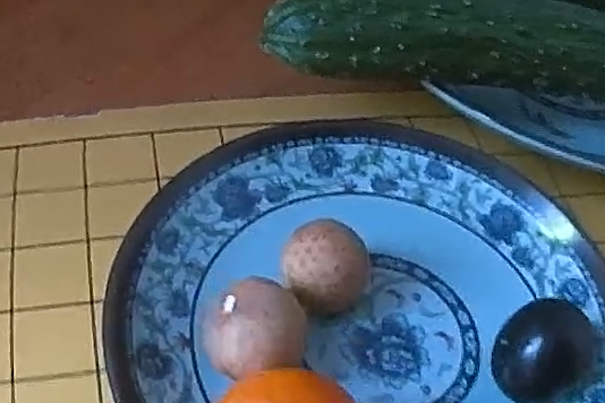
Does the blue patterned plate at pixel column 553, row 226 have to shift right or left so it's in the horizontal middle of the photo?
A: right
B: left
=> B
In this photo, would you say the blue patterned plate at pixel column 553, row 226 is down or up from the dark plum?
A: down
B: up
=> B
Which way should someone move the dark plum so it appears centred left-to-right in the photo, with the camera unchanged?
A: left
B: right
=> A
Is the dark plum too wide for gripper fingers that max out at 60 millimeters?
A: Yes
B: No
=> B
